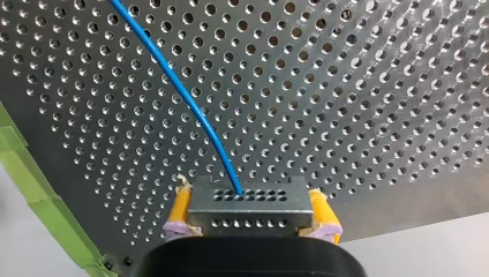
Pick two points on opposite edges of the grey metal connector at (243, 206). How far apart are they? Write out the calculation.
Physical span ≈ 4.0 cm
Opposite edges: (188, 206), (310, 206)
Apparent span = 310 - 188 = 122 px
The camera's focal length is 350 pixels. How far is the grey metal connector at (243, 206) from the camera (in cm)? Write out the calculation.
Distance from the camera = focal length × physical span / apparent span = 350 × 4.0 / 122 = 11.5 cm
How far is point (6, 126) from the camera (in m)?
0.350
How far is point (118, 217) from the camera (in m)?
0.402
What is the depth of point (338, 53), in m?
0.292
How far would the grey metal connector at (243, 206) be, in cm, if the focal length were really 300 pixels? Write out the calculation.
Distance from the camera = focal length × physical span / apparent span = 300 × 4.0 / 122 = 9.8 cm
